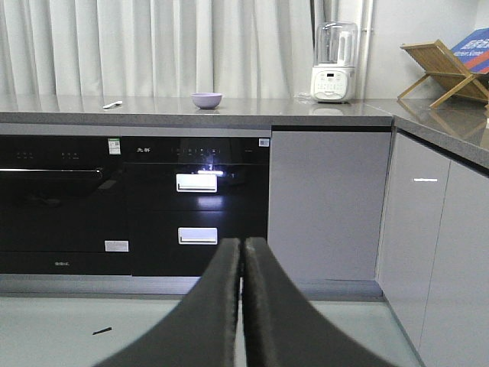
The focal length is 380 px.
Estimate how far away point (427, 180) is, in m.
1.175
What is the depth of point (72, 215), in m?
1.585
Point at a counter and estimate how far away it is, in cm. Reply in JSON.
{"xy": [230, 115], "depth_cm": 143.9}
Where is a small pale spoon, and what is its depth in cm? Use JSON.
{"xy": [111, 104], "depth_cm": 164.5}
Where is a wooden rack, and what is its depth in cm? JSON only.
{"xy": [447, 69], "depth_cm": 163.1}
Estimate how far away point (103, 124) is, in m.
1.465
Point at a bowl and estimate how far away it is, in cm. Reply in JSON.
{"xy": [207, 100], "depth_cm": 154.0}
